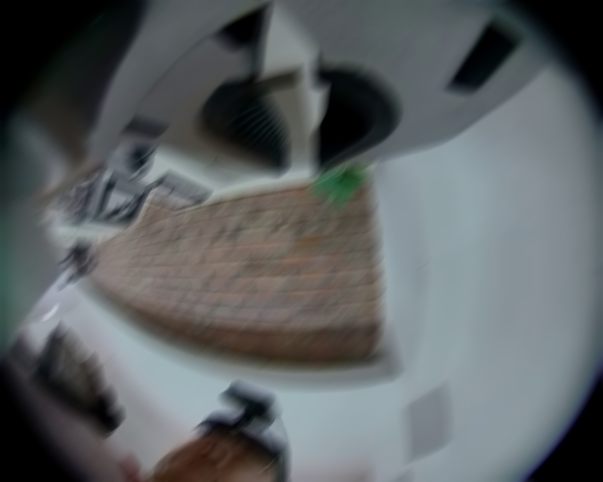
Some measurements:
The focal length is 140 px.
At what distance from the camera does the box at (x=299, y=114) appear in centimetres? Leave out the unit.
15.3
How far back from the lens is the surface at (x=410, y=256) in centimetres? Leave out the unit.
29.5
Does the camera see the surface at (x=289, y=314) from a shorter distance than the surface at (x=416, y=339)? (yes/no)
No.
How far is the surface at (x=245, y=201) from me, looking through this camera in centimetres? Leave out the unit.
51.1
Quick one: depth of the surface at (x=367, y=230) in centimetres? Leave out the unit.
44.8
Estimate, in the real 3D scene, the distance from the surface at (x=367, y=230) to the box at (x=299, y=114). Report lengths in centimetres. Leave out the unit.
39.5
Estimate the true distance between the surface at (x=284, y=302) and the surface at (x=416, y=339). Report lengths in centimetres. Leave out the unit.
42.2
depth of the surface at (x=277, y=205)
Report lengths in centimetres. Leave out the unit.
49.4
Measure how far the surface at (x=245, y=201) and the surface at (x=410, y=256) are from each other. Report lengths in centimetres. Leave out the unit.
55.8
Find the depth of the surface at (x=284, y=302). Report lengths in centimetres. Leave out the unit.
48.8
